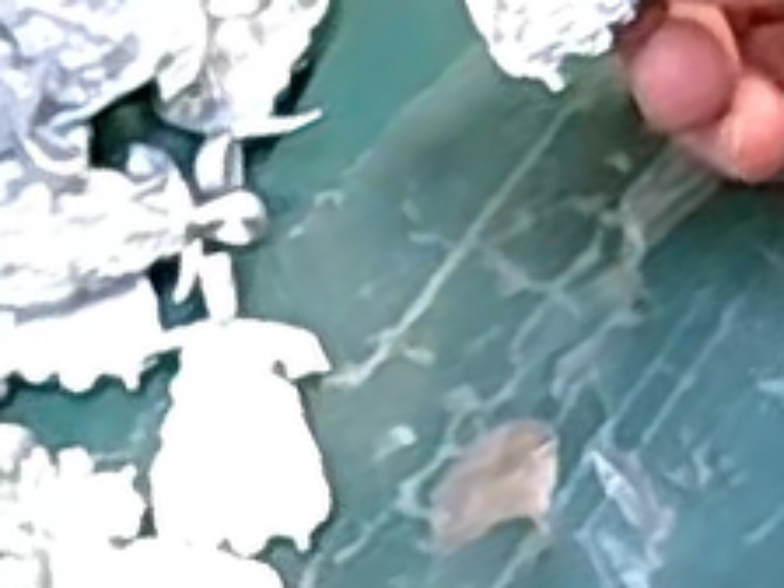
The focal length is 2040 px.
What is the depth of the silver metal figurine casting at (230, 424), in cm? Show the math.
Edge pixels: (244, 318), (244, 558)
Actual size ≈ 3.5 cm
Size in pixels = 558 − 318 = 240 px
Depth = focal length × actual size / size in pixels = 2040 × 3.5 / 240 = 29.8 cm
